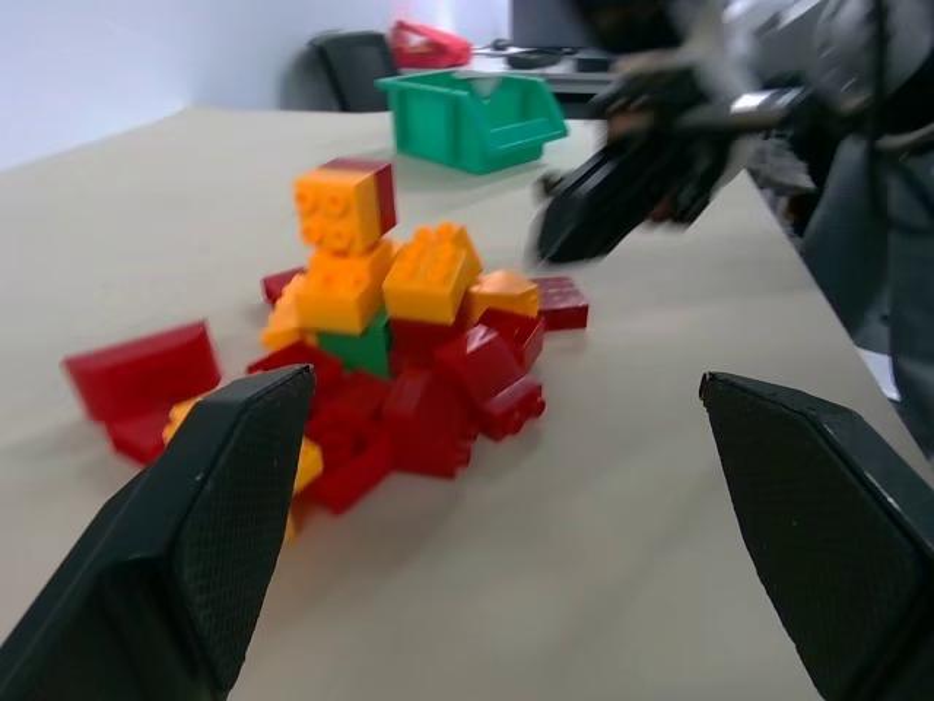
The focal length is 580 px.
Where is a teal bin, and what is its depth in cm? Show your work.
Position in the image: (456, 127)
Edges: (394, 121), (564, 121)
Size in pixels = 564 - 394 = 170 px
Physical size ≈ 18.3 cm
Distance from the camera = focal length × physical size / size in pixels = 580 × 18.3 / 170 = 62.4 cm
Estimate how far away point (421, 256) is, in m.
0.26
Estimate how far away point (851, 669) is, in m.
0.06
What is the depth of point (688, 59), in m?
0.23
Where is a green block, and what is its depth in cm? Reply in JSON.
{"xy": [365, 351], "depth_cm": 25.3}
